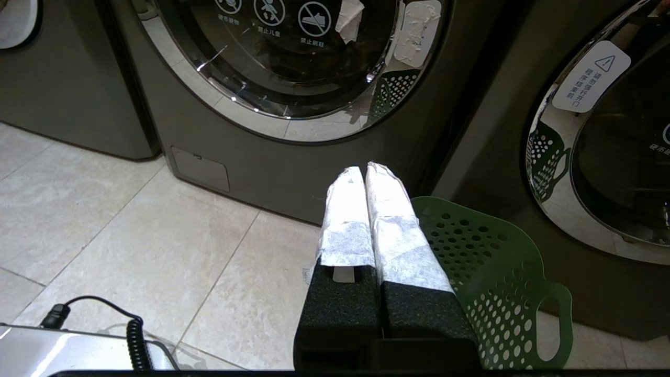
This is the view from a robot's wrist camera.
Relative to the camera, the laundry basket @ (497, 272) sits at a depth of 700 mm.
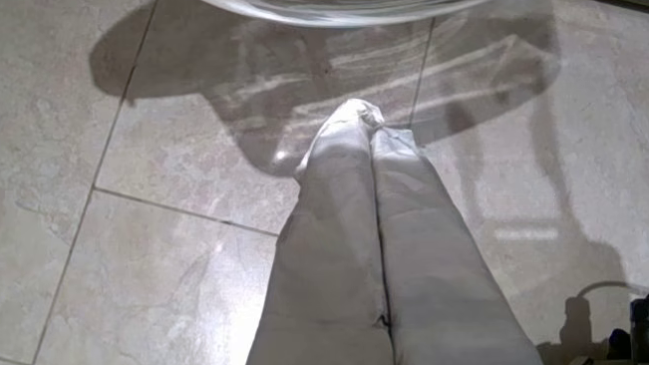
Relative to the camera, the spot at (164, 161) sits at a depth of 789 mm.
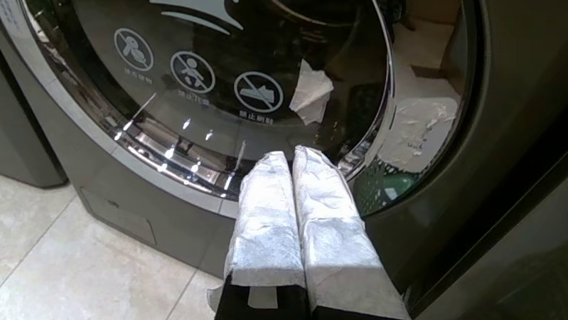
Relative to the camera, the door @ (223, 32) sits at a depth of 430 mm.
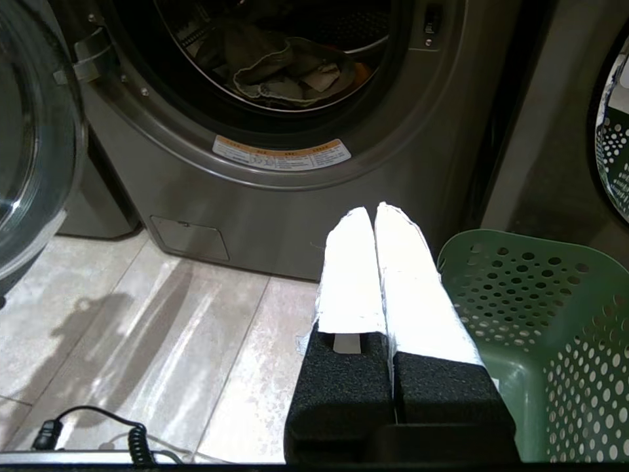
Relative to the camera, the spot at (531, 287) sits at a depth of 686 mm.
